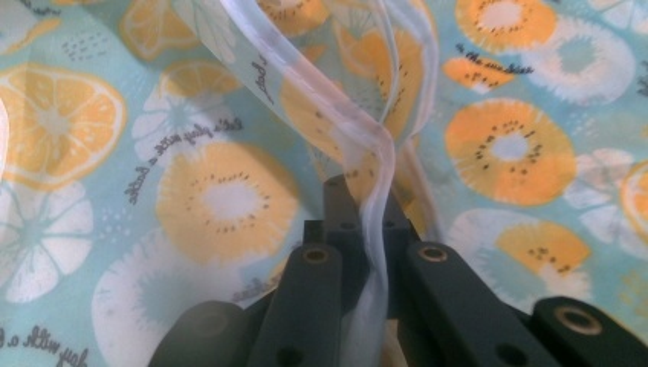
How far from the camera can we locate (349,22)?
0.524 feet

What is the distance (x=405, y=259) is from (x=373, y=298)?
0.048ft

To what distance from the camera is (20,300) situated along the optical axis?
104 millimetres

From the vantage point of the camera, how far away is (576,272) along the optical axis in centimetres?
11.9

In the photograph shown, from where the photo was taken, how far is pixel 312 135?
0.380 ft

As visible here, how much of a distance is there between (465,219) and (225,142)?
9.7cm

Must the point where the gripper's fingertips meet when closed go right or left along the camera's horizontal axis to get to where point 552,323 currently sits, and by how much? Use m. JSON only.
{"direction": "right", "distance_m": 0.029}

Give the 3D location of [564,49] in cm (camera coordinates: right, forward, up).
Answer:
(11.8, 16.1, 6.5)

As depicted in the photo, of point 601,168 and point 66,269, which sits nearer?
point 66,269

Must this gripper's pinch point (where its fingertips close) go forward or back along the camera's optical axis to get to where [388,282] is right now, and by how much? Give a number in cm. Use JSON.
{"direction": "back", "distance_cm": 3.4}

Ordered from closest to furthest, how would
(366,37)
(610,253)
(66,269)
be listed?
(66,269) → (610,253) → (366,37)

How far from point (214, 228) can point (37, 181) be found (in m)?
0.068

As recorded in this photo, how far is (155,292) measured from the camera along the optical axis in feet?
0.339

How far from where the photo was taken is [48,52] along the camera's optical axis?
148 mm

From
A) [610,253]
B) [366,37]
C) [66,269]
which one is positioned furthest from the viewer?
[366,37]

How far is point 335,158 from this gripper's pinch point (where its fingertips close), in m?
0.016

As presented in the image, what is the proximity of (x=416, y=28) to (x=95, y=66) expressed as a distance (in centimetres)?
14.4

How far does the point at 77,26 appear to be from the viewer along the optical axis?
0.519 feet

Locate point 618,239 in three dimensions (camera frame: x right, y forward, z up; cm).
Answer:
(11.0, 12.3, -2.1)

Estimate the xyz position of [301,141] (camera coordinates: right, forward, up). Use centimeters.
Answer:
(-0.8, 12.8, 1.6)

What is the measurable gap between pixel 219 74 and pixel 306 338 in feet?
0.431

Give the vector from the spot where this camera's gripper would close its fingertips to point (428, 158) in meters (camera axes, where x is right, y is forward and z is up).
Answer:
(0.032, 0.017, 0.016)

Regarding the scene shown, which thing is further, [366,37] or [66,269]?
[366,37]

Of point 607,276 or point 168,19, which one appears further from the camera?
point 168,19

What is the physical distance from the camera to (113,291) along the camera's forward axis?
4.63 inches

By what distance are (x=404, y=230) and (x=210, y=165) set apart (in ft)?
0.246

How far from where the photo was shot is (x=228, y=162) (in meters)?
0.122
